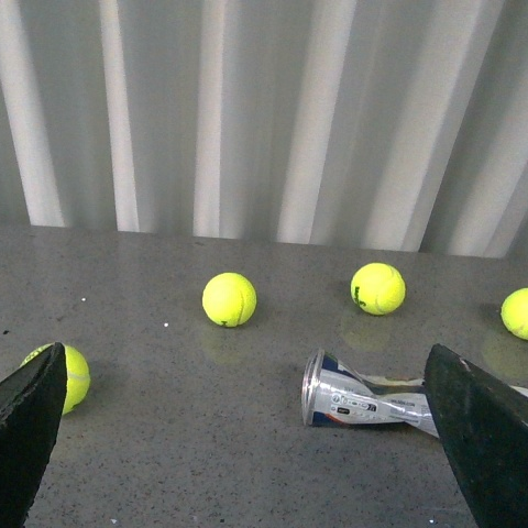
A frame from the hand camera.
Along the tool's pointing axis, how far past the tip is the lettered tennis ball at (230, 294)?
0.367m.
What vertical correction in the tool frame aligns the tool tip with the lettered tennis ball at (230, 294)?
0.220m down.
